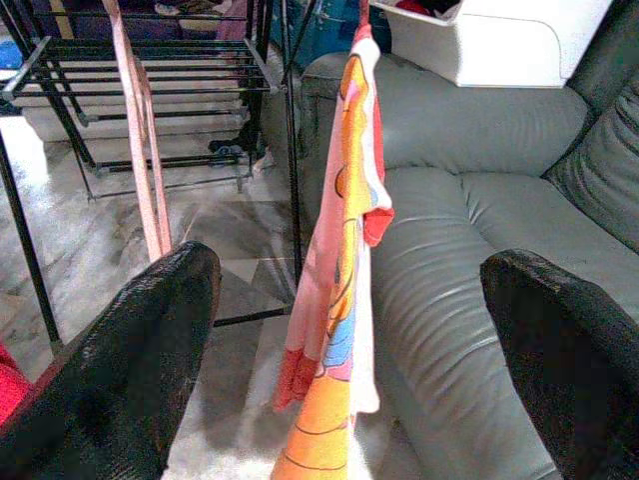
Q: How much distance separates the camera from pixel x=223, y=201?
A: 136 centimetres
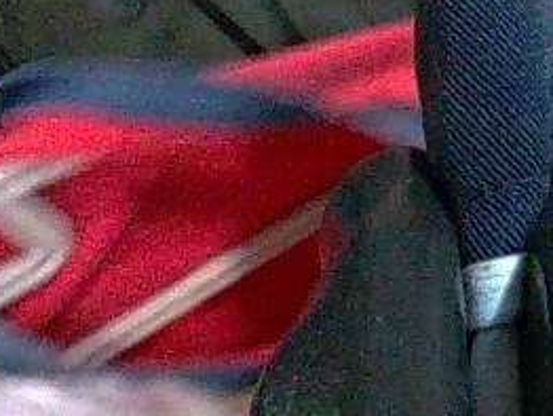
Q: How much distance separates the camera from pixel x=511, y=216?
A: 8 centimetres
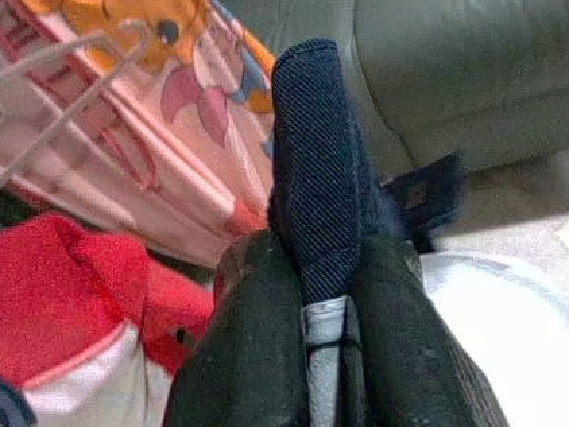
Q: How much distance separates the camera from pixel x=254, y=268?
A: 8 centimetres
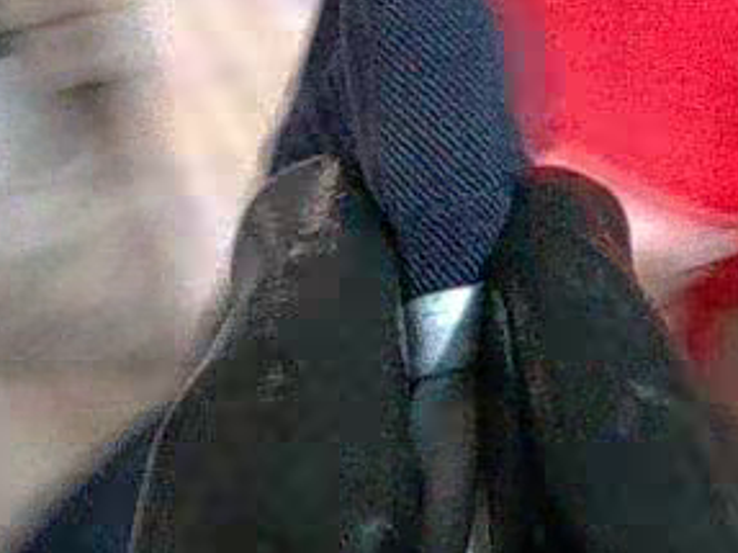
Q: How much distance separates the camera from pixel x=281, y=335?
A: 7 centimetres
